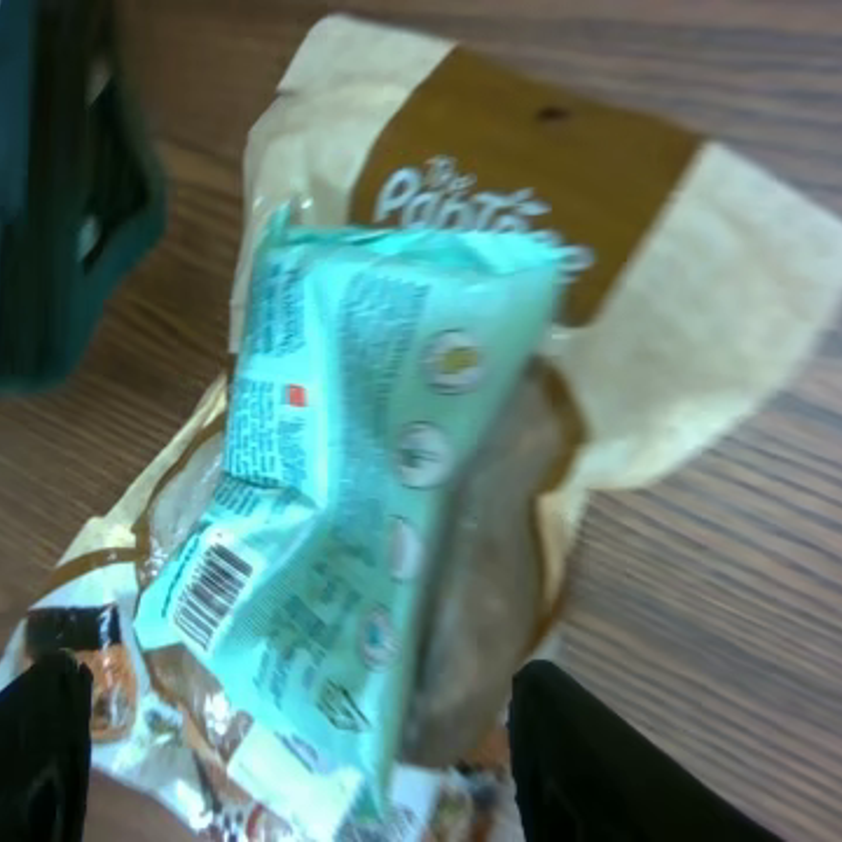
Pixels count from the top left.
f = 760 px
Query: Which has less clearance from the photo's bottom edge, the mint-green packet at (398, 319) or the barcode at (216, 588)?
[a] the mint-green packet
[b] the barcode
Result: b
Query: If the image were displayed upside down on a monitor, which of the barcode at (216, 588) or the mint-green packet at (398, 319) would a viewer see further up the screen?
[a] the mint-green packet
[b] the barcode
Result: b
Query: If the arm slides the barcode at (216, 588) to the right in the image, does that move it away from or toward the mint-green packet at (398, 319)?
[a] away from
[b] toward
Result: b
